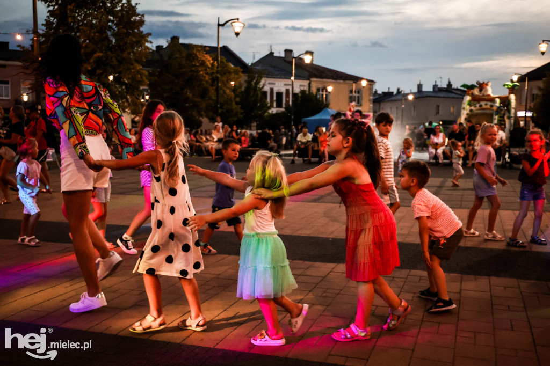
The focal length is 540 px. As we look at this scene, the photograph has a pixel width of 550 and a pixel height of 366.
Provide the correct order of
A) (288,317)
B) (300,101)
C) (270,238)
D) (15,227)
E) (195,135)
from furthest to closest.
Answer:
1. (300,101)
2. (195,135)
3. (15,227)
4. (288,317)
5. (270,238)

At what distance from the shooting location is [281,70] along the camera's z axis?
243 ft

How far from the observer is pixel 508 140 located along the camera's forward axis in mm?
24844

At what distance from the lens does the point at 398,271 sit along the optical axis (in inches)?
237

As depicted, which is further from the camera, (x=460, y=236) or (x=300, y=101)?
(x=300, y=101)

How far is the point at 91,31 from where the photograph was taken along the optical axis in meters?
32.4

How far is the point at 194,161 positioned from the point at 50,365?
22.0 m

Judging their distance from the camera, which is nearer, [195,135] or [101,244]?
[101,244]

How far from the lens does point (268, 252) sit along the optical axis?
3811 mm

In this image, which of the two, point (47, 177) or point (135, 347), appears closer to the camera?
point (135, 347)

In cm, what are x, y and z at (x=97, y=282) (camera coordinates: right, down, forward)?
(-155, 87, 472)

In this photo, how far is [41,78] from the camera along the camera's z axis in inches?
179

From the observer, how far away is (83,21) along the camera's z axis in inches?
1296

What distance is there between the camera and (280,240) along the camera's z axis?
3.93m

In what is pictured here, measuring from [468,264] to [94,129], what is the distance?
4416 millimetres

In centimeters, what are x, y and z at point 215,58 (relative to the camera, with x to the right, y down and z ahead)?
(-571, -1191, 5153)

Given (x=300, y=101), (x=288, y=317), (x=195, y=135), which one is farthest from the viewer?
(x=300, y=101)

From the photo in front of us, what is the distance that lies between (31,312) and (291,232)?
4388 millimetres

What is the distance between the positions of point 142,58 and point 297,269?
30908mm

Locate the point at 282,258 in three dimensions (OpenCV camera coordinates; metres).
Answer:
(0.05, 0.55, 3.88)

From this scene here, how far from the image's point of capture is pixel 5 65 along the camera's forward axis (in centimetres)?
5106

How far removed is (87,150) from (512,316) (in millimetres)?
3789

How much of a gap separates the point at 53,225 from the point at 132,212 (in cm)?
164
